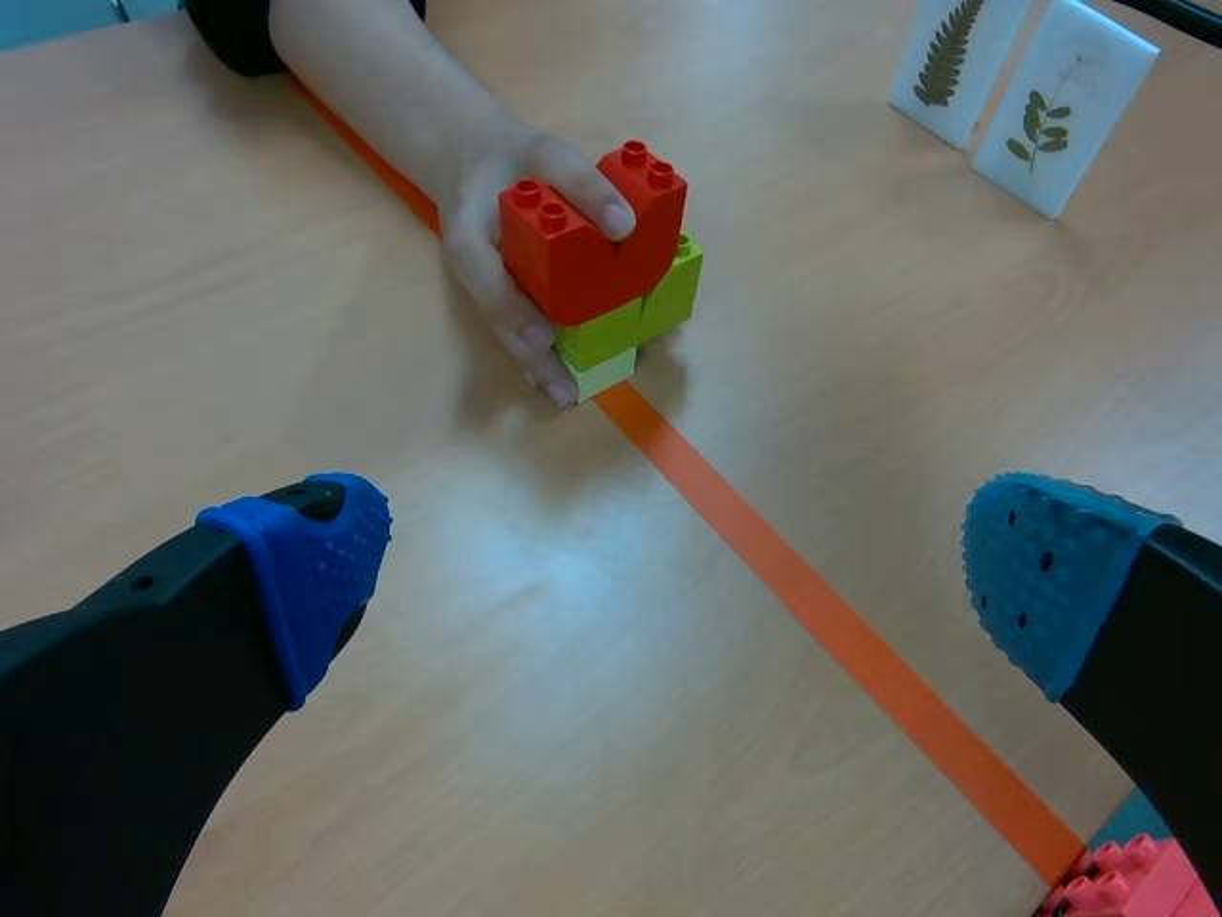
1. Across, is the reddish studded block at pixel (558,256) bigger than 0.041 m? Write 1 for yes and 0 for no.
1
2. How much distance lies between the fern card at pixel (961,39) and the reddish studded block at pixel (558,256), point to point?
0.315 m
